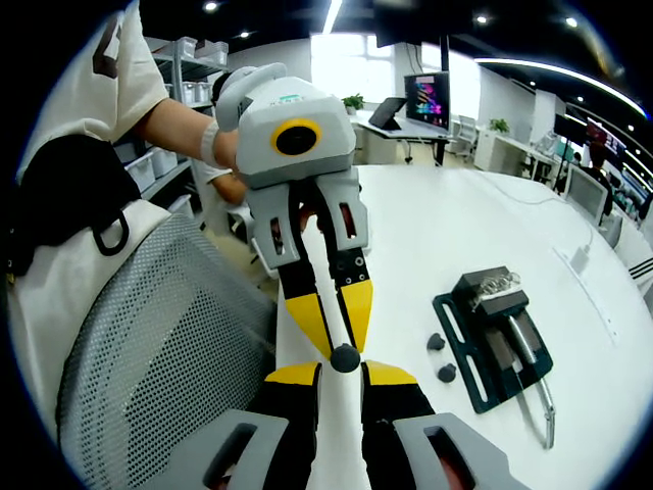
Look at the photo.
The surface at 417,167 appears at a camera distance of 0.61 m.
The surface at 320,112 appears at a camera distance of 0.09 m.
The surface at 316,95 appears at a camera distance of 0.09 m.
